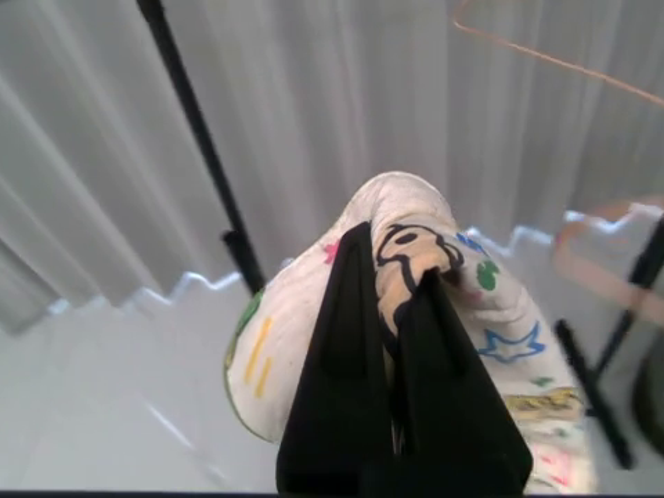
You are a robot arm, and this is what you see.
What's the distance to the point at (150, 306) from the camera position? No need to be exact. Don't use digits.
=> five feet
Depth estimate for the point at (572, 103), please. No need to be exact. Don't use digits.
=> four feet
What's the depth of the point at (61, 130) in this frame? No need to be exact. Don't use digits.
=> four feet
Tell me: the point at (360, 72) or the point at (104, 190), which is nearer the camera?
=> the point at (360, 72)
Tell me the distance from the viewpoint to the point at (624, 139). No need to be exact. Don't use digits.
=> four feet
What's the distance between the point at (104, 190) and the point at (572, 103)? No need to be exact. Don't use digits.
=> four feet
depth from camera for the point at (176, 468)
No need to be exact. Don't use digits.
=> four feet
